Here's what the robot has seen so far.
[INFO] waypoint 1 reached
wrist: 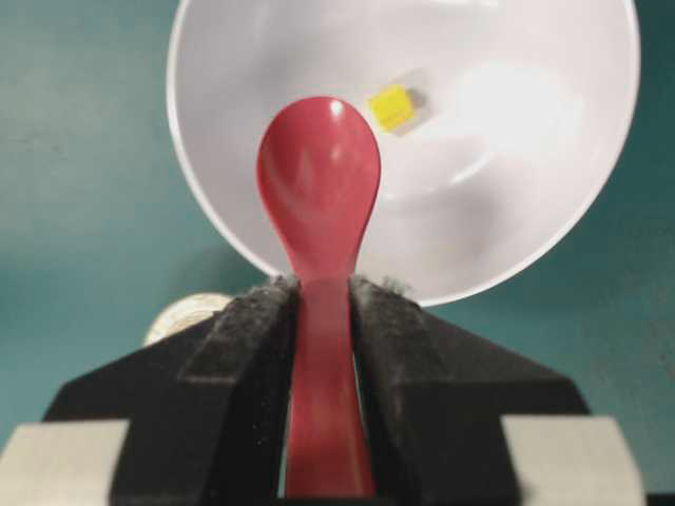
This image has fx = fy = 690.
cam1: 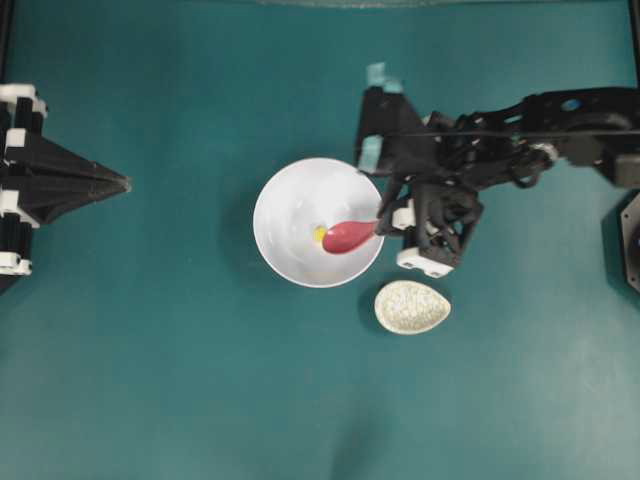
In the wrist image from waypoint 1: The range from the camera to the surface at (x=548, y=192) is 22.9 centimeters.
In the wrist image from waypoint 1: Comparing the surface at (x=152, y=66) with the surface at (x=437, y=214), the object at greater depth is the surface at (x=152, y=66).
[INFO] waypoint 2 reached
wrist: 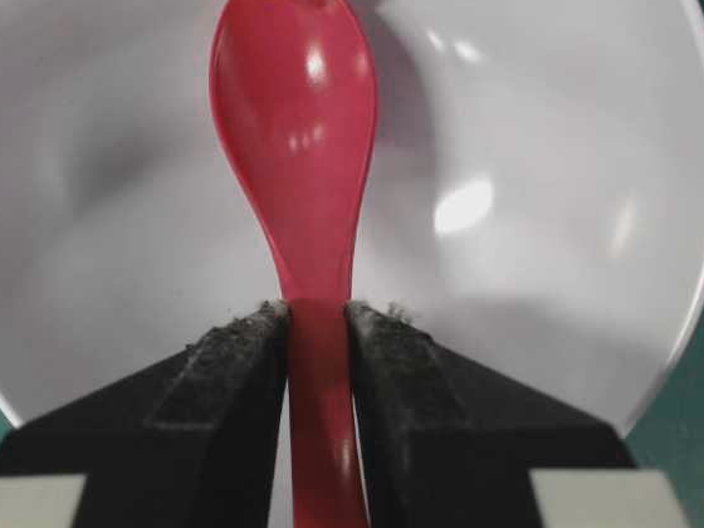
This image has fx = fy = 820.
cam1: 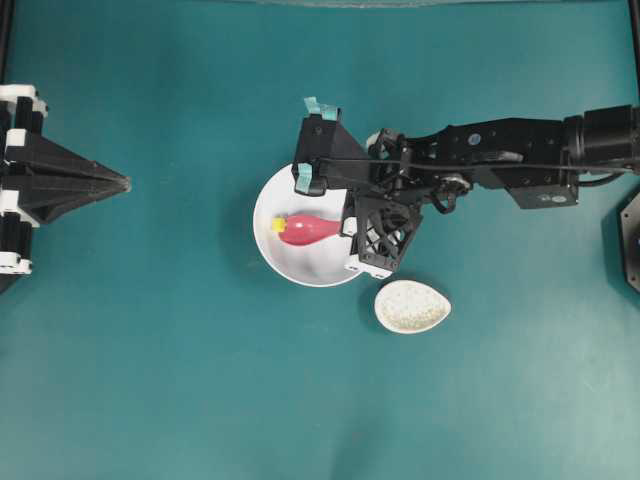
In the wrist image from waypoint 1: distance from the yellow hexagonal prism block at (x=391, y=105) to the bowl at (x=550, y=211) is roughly 7.2 centimeters
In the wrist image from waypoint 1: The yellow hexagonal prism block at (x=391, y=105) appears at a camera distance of 25.6 centimeters.
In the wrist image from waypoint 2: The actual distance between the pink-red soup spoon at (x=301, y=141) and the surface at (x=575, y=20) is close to 6.1 centimeters.
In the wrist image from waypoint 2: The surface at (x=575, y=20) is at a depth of 16.8 centimeters.
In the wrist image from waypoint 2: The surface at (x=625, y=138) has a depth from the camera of 16.7 centimeters.
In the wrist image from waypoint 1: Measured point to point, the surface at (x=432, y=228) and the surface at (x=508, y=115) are 5.2 centimeters apart.
